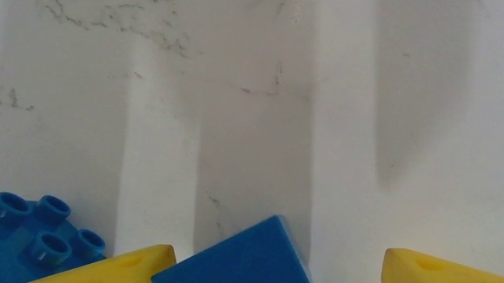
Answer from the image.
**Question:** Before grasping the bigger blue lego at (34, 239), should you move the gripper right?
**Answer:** No

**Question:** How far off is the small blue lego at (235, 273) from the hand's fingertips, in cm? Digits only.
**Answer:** 2.2

